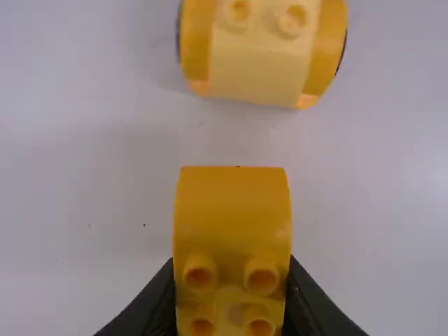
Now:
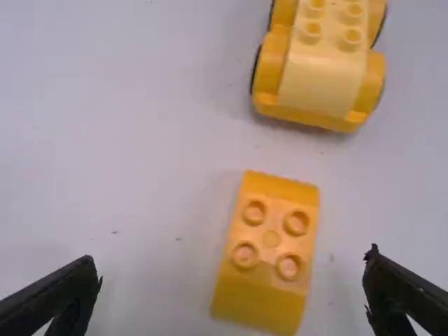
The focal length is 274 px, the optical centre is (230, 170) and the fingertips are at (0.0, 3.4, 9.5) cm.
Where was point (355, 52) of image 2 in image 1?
[297, 39]
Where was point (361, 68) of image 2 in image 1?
[307, 53]
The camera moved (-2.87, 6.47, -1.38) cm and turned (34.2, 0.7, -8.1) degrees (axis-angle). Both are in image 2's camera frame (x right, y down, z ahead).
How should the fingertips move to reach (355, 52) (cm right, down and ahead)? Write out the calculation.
Same point in image 1: (297, 39)
Lens distortion: small
Without the rotation = (297, 39) rotated by (-34.2, -0.7, 8.1) degrees = (293, 221)
Disparity in y = 221 − 52 = 169 px
Pixels from centre = 221 − 170 = 51 px
Depth = (focal length × move down − pixels from centre × move ahead) / disparity = (274 × 6.47 − 51 × (-1.38)) / 169 = (1772.78 − (-70.38)) / 169 = 1843.16 / 169 = 10.9 cm
Right of the camera = (x − centre x) × depth / focal length = (355 − 230) × 10.9 / 274 = 5.0 cm
Down from the camera = (y − centre y) × depth / focal length = (52 − 170) × 10.9 / 274 = -4.7 cm
Offset = (right, down, depth) − fingertips = (5.0, -4.7, 10.9) − (0.0, 3.4, 9.5) = (5.0, -8.1, 1.4) cm
Would the fingertips close on that exact spot? no
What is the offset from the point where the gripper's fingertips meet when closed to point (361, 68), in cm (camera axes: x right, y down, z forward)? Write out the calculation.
Same point in image 1: (307, 53)
Lens distortion: small
Without the rotation = (307, 53) rotated by (-34.2, -0.7, 8.1) degrees = (303, 234)
Disparity in y = 234 − 68 = 166 px
Pixels from centre = 234 − 170 = 64 px
Depth = (focal length × move down − pixels from centre × move ahead) / disparity = (274 × 6.47 − 64 × (-1.38)) / 166 = (1772.78 − (-88.32)) / 166 = 1861.1 / 166 = 11.2 cm
Right of the camera = (x − centre x) × depth / focal length = (361 − 230) × 11.2 / 274 = 5.4 cm
Down from the camera = (y − centre y) × depth / focal length = (68 − 170) × 11.2 / 274 = -4.2 cm
Offset = (right, down, depth) − fingertips = (5.4, -4.2, 11.2) − (0.0, 3.4, 9.5) = (5.4, -7.6, 1.7) cm
Would the fingertips close on that exact spot? no
